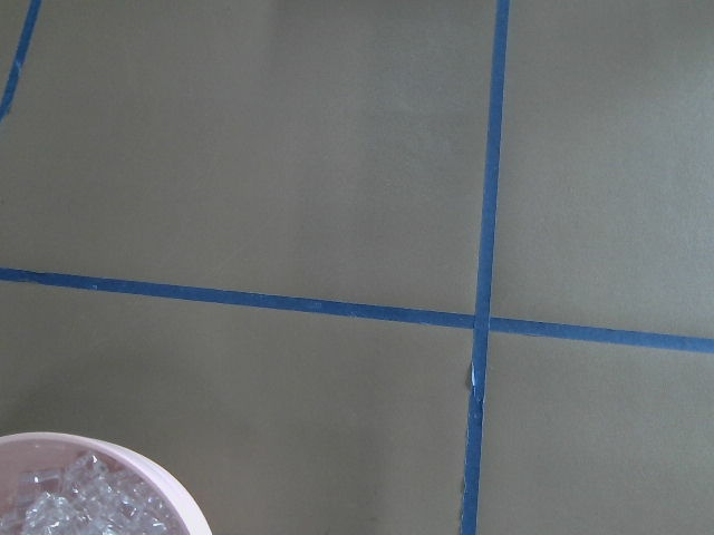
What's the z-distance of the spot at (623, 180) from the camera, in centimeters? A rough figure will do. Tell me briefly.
The camera is separated from the spot at (623, 180) by 38 centimeters.
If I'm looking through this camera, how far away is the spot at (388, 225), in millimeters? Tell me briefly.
In camera coordinates, the spot at (388, 225) has a depth of 386 millimeters.
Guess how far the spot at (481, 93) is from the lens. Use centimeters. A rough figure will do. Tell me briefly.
The estimated depth of the spot at (481, 93) from the camera is 40 centimeters.
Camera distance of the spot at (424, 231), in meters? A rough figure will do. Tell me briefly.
The distance between the lens and the spot at (424, 231) is 0.38 meters.
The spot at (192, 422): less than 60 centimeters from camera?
Yes.
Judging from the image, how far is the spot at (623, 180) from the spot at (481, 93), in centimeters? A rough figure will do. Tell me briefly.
Taking depth into account, the spot at (623, 180) and the spot at (481, 93) are 12 centimeters apart.
